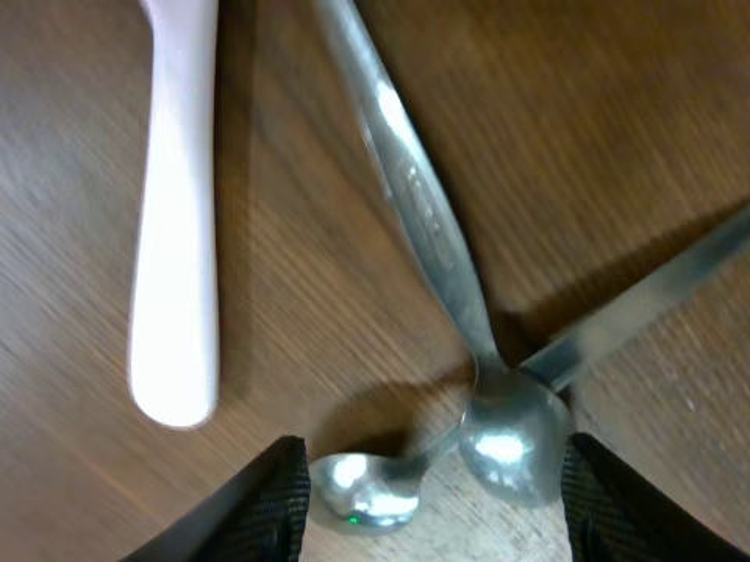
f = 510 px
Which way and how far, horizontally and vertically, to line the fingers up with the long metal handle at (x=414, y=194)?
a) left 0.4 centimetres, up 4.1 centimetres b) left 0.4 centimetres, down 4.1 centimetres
a) left 0.4 centimetres, up 4.1 centimetres
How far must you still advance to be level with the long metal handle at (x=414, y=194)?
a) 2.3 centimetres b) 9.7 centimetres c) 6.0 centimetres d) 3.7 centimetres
d) 3.7 centimetres
